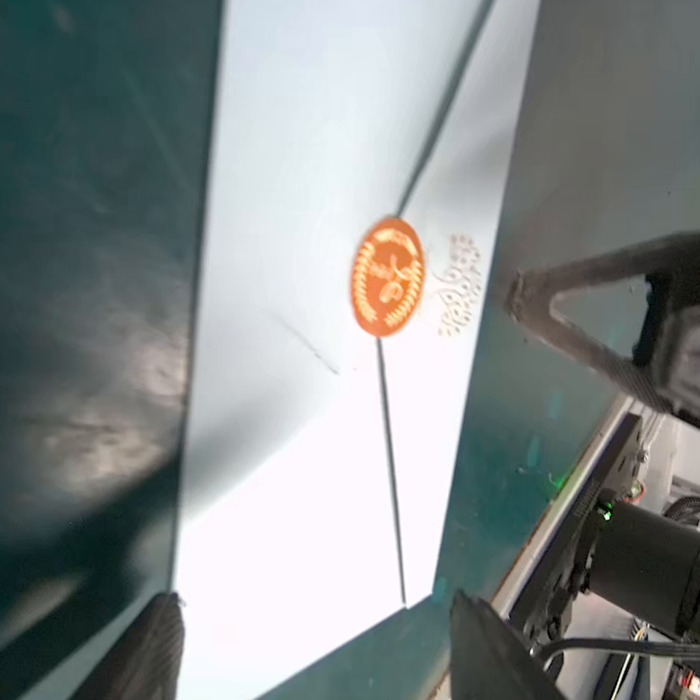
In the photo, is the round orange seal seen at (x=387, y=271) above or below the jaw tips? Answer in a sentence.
In the photo, the round orange seal seen at (x=387, y=271) is above the jaw tips.
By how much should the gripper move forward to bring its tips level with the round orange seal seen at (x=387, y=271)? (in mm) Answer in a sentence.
The approach-axis offset between the TCP and the round orange seal seen at (x=387, y=271) is 69 mm.
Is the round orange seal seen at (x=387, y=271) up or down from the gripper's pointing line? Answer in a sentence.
For pointing at the round orange seal seen at (x=387, y=271), the required vertical shift in gripper coordinates is up.
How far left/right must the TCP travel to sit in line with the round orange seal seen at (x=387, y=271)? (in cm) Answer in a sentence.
The sideways correction needed to align the end effector with the round orange seal seen at (x=387, y=271) is 1.9 cm right.
